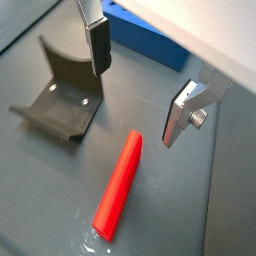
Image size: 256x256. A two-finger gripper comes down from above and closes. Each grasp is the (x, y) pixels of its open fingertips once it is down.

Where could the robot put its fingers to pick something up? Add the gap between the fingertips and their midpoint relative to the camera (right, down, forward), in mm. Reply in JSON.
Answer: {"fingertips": [[107, 178], [136, 195]], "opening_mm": 42, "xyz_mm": [-5, 58, 207]}

